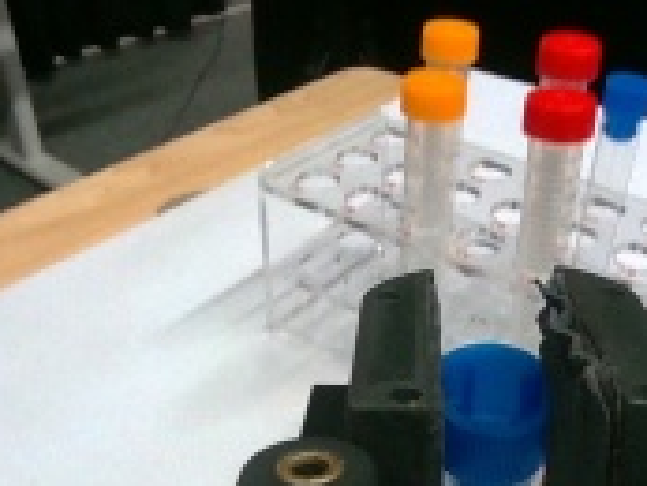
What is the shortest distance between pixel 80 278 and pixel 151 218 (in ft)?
0.309

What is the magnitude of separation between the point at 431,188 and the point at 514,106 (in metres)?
0.299

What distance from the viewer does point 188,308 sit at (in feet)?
1.205

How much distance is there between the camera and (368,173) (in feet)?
1.055

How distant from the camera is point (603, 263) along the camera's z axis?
26.7cm

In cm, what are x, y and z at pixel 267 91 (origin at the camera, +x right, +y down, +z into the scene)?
(-10.3, -29.3, 164.3)

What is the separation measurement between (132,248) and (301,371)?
128mm

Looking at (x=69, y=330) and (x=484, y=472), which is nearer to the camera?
(x=484, y=472)

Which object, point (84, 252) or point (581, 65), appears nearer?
point (581, 65)

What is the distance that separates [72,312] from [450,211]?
0.179 meters

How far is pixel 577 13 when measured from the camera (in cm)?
112.7

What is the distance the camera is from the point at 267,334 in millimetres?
350

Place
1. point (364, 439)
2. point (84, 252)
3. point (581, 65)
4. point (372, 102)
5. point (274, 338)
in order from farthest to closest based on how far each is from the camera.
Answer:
1. point (372, 102)
2. point (84, 252)
3. point (274, 338)
4. point (581, 65)
5. point (364, 439)

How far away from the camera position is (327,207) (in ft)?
0.985

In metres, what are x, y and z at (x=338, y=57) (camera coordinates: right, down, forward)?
(0.034, -0.343, 1.558)

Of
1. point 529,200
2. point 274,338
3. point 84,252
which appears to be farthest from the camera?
point 84,252

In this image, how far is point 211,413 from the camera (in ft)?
1.013

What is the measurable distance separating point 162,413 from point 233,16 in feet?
8.823

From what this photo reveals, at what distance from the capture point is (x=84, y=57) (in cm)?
251.6

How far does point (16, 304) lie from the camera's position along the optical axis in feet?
1.224

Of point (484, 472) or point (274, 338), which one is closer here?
point (484, 472)

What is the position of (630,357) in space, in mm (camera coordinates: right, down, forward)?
(30, 11, 77)

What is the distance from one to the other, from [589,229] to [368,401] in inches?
9.07
